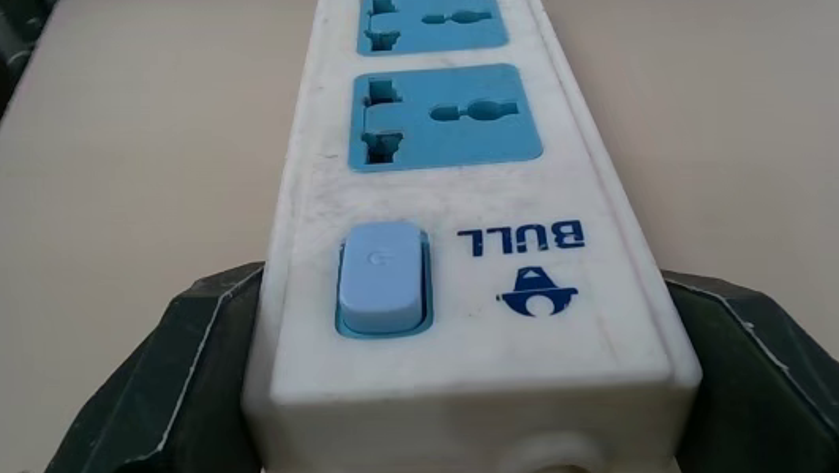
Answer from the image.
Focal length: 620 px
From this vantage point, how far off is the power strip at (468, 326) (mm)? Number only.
75

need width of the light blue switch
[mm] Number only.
10

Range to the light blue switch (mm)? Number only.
76

